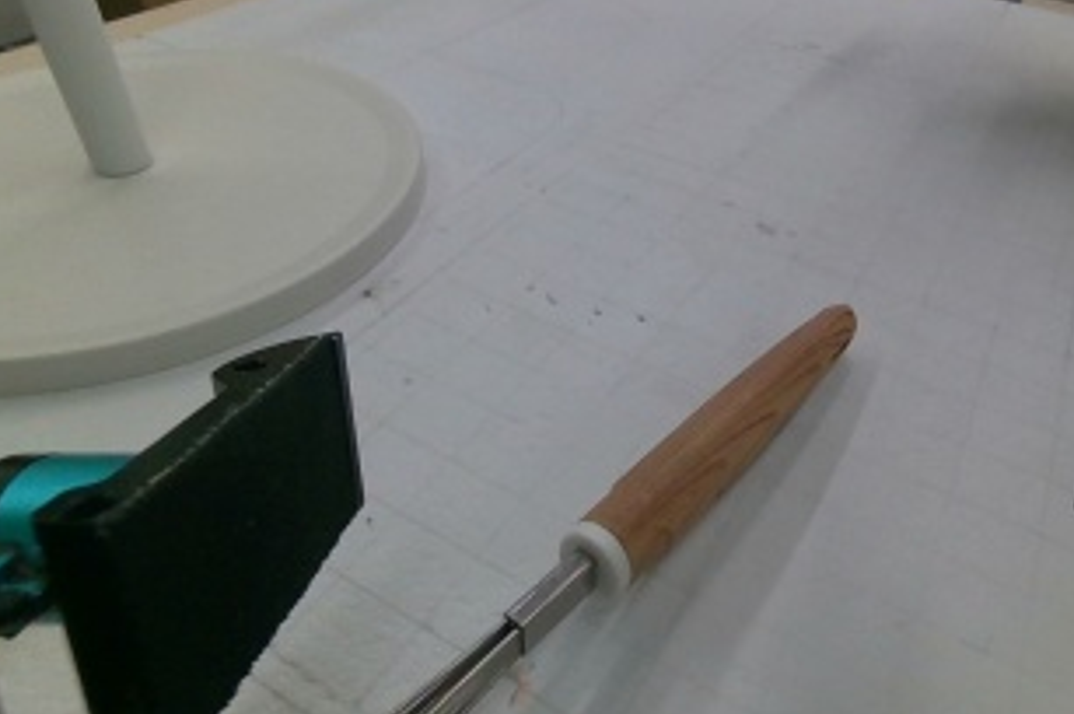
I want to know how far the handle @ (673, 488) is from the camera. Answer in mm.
I'd estimate 164 mm.
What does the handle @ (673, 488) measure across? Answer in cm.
That'd be about 1.7 cm.
